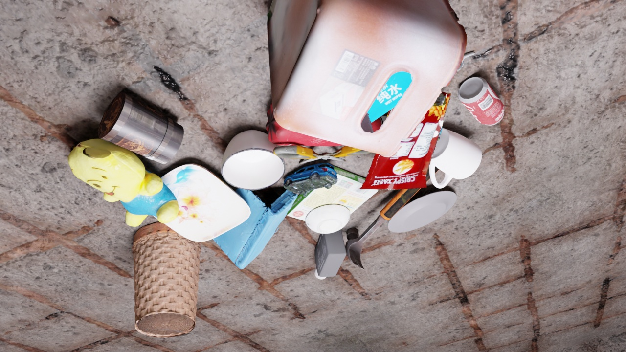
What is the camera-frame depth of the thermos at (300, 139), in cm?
79.2
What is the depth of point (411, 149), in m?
0.777
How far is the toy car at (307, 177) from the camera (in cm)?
91.2
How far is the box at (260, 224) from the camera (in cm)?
100.8
